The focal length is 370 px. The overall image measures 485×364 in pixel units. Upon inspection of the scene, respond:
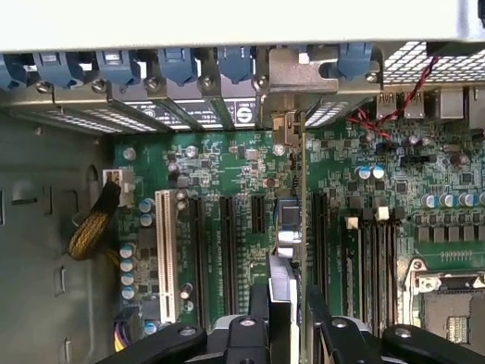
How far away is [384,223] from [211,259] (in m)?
0.117

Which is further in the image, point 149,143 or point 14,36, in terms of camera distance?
point 149,143

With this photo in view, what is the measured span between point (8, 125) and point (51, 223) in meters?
0.054

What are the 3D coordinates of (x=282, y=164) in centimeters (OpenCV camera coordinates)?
(2.7, -1.2, 24.5)

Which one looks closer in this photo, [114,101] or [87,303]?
[114,101]

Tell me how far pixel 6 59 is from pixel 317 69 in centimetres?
10.5

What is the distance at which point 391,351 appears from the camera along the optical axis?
97 millimetres

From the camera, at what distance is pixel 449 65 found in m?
0.169

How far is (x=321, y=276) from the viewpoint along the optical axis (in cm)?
24.4

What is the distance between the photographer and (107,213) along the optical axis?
0.186 meters

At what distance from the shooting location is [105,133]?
233 mm

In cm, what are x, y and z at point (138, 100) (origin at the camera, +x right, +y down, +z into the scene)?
(-4.1, -3.2, 14.6)

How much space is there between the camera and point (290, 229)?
146 mm

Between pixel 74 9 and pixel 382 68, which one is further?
pixel 382 68

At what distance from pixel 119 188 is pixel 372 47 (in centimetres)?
15.2

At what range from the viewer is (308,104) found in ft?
0.479

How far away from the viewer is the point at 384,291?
24.3cm
